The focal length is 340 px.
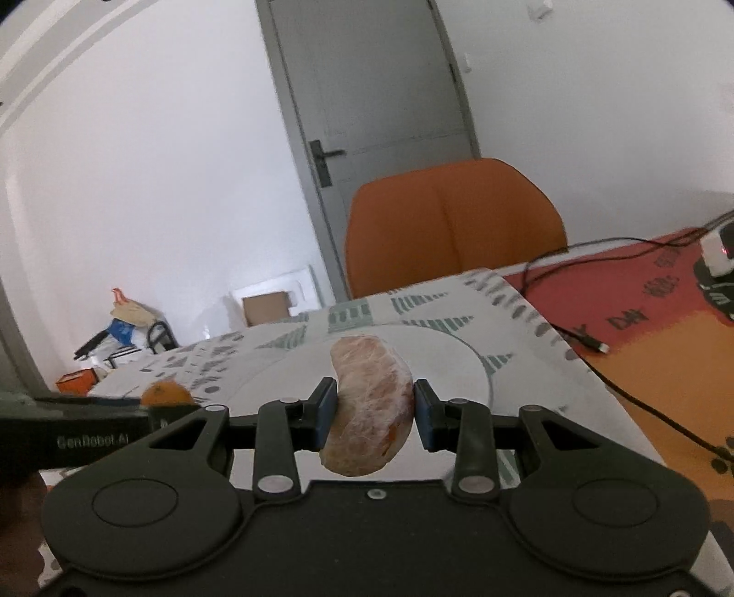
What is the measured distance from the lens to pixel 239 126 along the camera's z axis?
1415 millimetres

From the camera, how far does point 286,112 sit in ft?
4.619

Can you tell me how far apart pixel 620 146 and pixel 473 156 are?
0.995m

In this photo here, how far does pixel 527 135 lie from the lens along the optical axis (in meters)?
1.060

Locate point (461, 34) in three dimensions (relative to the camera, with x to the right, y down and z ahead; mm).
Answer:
(381, -1229, 1171)

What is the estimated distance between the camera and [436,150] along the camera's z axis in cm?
152.9

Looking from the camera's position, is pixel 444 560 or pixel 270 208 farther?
pixel 270 208

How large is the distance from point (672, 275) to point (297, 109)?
1599 mm

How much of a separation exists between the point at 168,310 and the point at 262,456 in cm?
201.2

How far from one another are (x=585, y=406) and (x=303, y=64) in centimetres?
174.4

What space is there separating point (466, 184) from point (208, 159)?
1.357 m

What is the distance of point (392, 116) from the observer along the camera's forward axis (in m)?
1.461

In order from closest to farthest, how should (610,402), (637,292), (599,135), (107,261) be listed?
(610,402) → (637,292) → (599,135) → (107,261)

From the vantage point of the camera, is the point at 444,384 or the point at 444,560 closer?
the point at 444,560

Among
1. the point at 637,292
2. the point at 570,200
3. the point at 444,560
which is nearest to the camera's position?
the point at 444,560

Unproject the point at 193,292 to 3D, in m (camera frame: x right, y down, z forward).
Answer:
(-1.003, -0.065, 1.681)

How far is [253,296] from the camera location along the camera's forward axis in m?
1.678

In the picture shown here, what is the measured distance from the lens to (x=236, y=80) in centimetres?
132.6

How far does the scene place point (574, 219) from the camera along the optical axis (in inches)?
37.89

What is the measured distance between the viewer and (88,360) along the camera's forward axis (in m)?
1.482

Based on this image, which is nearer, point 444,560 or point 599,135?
point 444,560

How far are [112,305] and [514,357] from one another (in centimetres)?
223.5

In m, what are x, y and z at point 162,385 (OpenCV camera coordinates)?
(-0.132, 0.050, 0.176)
